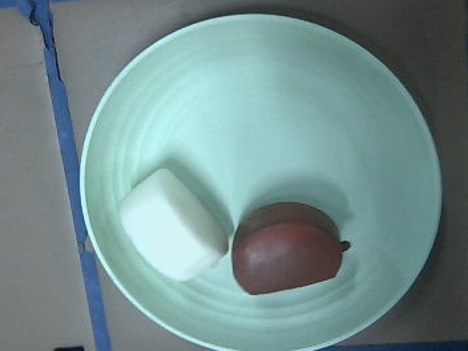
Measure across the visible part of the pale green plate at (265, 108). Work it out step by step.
True span ~ 19.9 cm
Edges: (81, 184), (440, 184)
Apparent span = 440 - 81 = 359 px
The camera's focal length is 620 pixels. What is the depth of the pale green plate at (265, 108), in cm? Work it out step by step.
Distance from the camera = focal length * true span / apparent span = 620 * 19.9 / 359 = 34.4 cm
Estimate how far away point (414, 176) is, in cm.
34.2
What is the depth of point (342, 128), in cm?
34.9
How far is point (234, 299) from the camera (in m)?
0.382
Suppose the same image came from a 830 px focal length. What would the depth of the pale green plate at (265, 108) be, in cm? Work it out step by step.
Distance from the camera = focal length * true span / apparent span = 830 * 19.9 / 359 = 46.0 cm
